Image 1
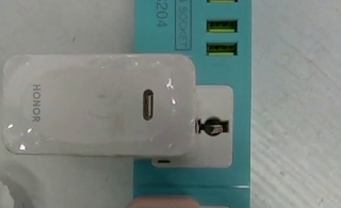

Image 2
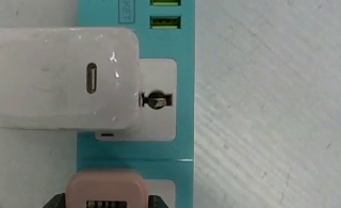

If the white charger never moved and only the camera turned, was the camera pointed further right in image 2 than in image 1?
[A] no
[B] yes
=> B
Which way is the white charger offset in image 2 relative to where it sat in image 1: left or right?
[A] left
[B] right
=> A
